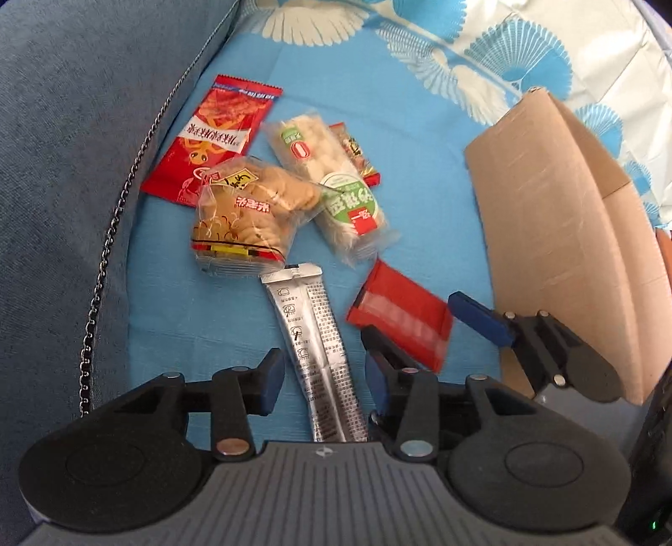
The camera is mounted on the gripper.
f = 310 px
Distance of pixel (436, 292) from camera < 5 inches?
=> no
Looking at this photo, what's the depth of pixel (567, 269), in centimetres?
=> 18.2 centimetres
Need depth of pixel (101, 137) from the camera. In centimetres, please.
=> 9.7 centimetres
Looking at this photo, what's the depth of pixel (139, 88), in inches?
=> 4.7 inches
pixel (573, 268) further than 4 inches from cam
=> yes
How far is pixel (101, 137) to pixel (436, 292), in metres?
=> 0.238 metres
